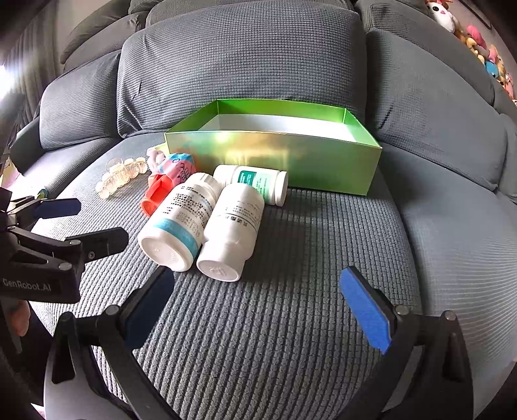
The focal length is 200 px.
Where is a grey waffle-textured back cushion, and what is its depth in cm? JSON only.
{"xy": [306, 51], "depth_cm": 29.6}
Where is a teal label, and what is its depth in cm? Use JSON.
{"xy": [261, 181], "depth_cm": 21.0}
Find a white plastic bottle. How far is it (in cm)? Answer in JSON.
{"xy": [232, 228], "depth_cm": 16.4}
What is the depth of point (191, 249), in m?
0.16
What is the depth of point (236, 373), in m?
0.11
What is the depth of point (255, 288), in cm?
16.1
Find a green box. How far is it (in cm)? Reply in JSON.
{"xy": [325, 151], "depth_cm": 20.3}
